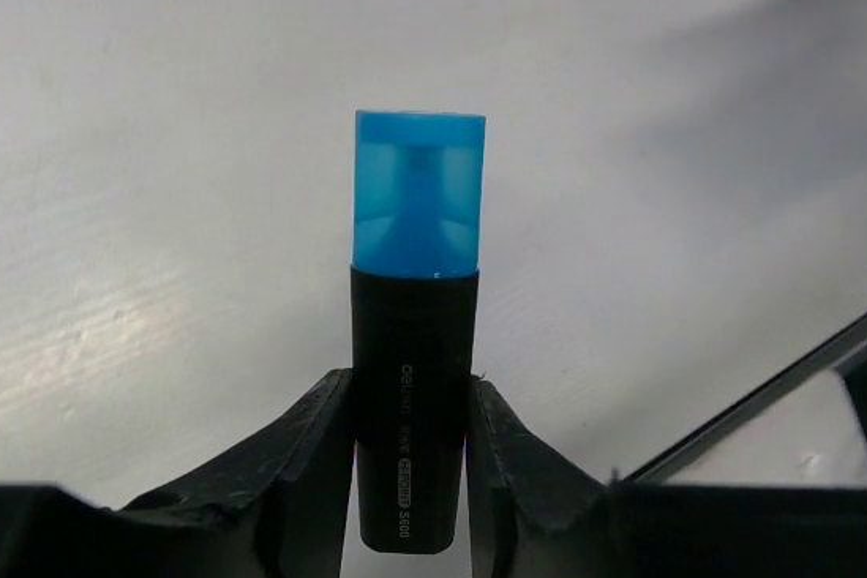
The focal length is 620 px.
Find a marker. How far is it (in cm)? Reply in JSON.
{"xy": [419, 172], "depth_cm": 12.4}
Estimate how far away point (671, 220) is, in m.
0.320
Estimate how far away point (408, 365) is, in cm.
13.5
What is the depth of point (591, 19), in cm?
31.0
